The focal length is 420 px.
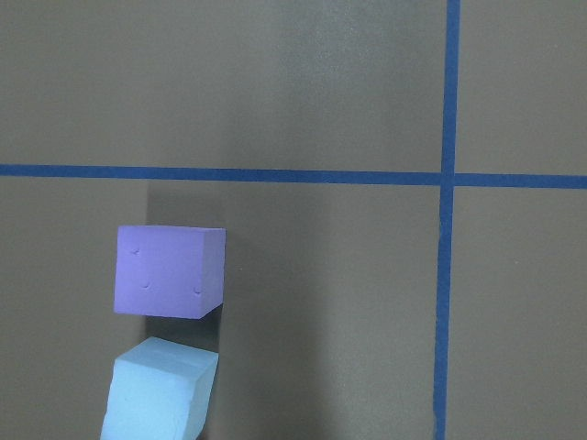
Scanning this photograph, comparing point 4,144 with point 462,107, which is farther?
point 4,144

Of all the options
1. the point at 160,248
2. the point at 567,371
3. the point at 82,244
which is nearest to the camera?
the point at 160,248

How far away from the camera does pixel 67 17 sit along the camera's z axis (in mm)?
358

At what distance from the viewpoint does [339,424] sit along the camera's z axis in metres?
0.334

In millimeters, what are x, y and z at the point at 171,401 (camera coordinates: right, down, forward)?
(-83, 124, 287)

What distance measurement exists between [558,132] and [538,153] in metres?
0.021

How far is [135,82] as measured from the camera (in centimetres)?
35.2

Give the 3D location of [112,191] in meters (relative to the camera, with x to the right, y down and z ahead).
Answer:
(-0.151, -0.023, 0.353)

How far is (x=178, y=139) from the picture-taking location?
0.348m

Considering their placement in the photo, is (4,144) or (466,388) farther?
(4,144)

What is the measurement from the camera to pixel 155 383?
28.8 cm

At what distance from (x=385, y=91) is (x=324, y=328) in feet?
0.636

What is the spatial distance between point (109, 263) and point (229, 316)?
0.363 ft

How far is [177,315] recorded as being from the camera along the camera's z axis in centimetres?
28.6

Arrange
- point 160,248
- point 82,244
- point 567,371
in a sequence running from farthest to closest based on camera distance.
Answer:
1. point 82,244
2. point 567,371
3. point 160,248

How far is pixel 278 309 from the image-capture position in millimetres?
340

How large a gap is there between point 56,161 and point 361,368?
0.305m

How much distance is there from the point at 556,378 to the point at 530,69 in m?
0.236

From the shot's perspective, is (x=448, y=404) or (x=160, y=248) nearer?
(x=160, y=248)

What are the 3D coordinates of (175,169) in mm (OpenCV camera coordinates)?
(-97, -41, 348)

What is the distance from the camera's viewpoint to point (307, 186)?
338mm

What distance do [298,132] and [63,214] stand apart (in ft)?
0.688

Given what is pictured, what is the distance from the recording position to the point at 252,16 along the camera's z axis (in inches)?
13.49
